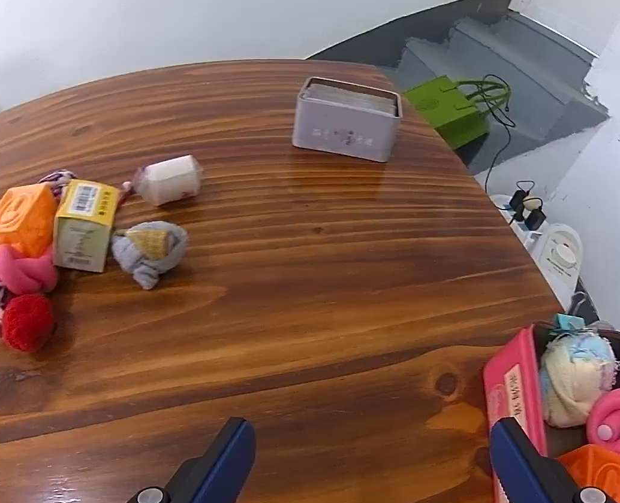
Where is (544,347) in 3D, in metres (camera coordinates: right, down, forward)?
(0.155, 0.059, 0.204)

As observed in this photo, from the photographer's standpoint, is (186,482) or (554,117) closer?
(186,482)

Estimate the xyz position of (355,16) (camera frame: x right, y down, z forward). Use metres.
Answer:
(0.159, -1.164, 1.533)

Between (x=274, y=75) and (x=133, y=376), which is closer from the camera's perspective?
(x=133, y=376)

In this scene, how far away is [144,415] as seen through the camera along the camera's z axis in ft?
0.64

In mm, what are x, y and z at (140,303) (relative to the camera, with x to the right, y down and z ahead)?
(-125, 32, 248)

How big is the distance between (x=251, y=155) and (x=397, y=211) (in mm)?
164

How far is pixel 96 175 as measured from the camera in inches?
13.82

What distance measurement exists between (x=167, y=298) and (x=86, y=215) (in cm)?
8.7

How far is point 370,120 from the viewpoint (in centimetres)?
36.6

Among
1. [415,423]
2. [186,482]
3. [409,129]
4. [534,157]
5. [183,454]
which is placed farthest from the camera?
[534,157]

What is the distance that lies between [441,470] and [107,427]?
0.21m

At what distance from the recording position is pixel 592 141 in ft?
3.35

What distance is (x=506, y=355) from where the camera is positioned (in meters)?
0.21

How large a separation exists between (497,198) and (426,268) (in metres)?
1.01

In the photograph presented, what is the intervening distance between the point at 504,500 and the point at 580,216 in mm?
1308

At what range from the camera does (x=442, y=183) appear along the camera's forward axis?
15.51 inches

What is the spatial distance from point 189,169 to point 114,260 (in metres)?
0.10

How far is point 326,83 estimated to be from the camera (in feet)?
1.32

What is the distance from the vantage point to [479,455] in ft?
0.62

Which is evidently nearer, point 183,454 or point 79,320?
point 183,454

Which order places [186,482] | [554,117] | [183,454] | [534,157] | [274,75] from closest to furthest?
[186,482] < [183,454] < [274,75] < [554,117] < [534,157]

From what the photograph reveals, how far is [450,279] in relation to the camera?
11.51 inches
